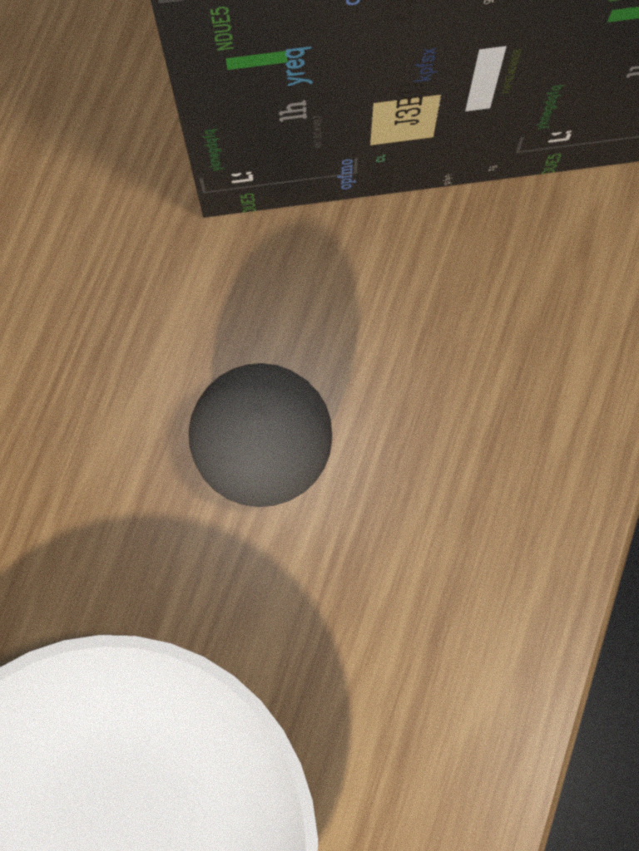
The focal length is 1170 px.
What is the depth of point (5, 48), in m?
0.38
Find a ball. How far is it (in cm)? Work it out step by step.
Pixel: (260, 435)
Opposite edges: (209, 384), (311, 485)
Span in the image = sqrt((311 - 209)**2 + (485 - 384)**2) = 144 px
True span ~ 3.9 cm
Distance from the camera = focal length * true span / span in the image = 1170 * 3.9 / 144 = 31.7 cm
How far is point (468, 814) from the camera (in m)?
0.32
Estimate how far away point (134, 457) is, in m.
0.34
